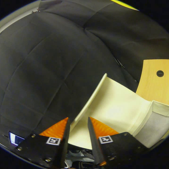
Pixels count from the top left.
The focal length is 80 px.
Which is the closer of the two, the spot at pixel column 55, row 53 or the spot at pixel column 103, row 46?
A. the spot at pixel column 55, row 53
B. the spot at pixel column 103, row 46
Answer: A.
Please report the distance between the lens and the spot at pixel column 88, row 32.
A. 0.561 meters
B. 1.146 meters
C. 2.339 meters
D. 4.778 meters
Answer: A.
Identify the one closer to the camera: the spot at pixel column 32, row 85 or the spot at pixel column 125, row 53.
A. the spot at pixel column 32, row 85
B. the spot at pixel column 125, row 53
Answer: A.
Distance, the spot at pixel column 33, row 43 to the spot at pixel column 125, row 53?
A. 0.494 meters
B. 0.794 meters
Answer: B.
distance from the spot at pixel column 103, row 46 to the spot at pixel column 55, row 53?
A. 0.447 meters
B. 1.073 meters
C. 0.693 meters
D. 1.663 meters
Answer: A.
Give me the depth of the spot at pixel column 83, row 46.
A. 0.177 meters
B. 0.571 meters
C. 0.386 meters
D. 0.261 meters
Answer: B.
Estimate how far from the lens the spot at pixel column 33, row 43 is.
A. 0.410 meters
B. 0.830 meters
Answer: A.
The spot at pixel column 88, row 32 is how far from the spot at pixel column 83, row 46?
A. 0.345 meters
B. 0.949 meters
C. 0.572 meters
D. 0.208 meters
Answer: D.
